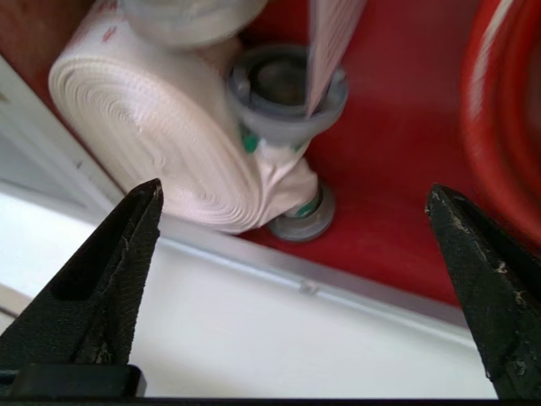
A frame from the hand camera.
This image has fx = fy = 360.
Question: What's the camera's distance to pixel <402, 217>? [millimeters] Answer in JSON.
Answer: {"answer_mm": 536}

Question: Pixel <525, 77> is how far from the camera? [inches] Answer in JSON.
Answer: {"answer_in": 8.9}

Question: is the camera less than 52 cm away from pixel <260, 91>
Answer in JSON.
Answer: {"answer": true}

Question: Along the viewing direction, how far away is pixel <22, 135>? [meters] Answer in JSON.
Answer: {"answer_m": 0.350}

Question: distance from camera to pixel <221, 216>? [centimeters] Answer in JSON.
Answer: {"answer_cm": 47.3}

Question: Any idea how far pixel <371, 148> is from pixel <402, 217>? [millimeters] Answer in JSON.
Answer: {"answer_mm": 135}

